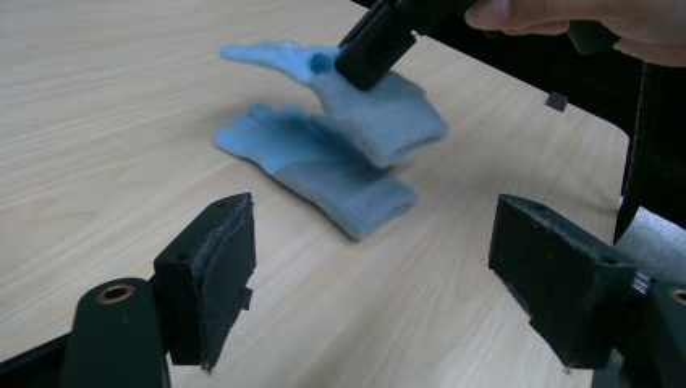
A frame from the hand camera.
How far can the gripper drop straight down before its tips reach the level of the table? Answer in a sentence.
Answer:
To bring its tips level with the table, the hand must descend 7.2 cm.
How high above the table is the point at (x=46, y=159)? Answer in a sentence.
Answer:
The point at (x=46, y=159) is 0.0 cm above the table.
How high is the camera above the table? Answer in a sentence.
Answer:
The lens's height over the table is 15.1 cm.
